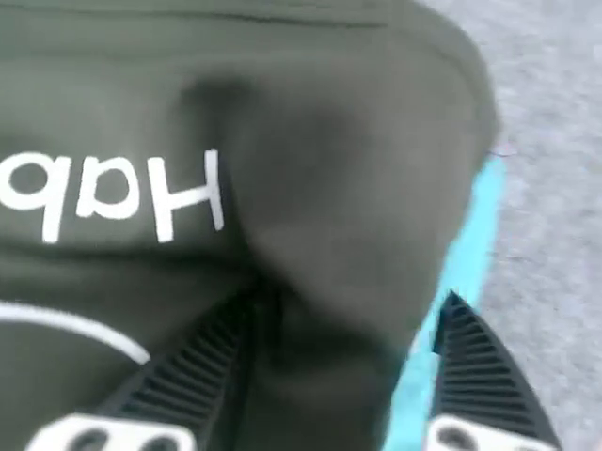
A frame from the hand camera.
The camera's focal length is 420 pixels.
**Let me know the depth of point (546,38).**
Roughly 221 millimetres from the viewpoint.

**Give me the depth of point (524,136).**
Around 214 millimetres.

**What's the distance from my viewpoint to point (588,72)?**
The camera is 221 millimetres from point (588,72).

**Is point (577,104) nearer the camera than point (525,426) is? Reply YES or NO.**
NO

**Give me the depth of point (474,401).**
I'd say 87 millimetres.

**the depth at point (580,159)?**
215 millimetres from the camera.

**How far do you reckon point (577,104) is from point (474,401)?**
Somewhere around 194 millimetres.

